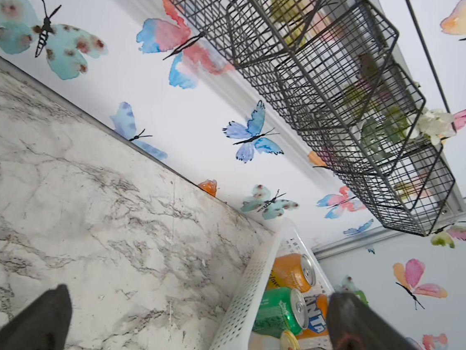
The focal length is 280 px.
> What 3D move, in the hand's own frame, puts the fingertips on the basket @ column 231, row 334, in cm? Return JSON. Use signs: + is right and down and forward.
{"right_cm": 4.5, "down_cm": 29.3, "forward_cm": 16.7}
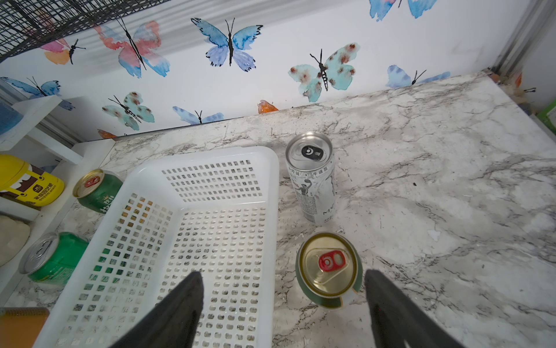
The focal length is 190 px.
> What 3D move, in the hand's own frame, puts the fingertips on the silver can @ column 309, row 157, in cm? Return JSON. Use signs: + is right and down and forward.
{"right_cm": 3.2, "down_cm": -0.6, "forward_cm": 13.7}
